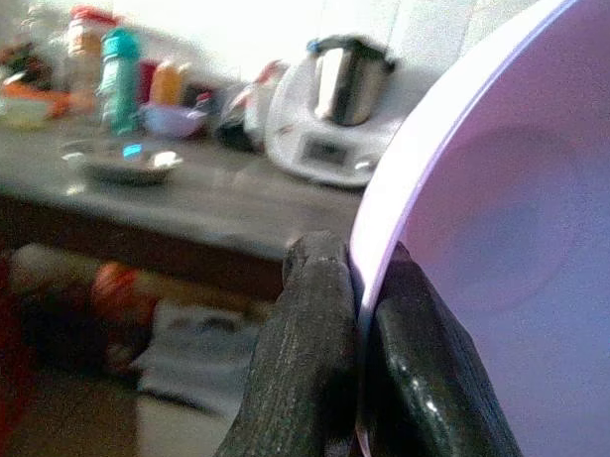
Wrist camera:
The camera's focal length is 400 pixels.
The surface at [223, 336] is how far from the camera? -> ~996 millimetres
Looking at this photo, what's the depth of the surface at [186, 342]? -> ~956 millimetres
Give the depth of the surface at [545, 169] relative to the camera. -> ~127 millimetres
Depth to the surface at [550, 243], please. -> ~138 millimetres
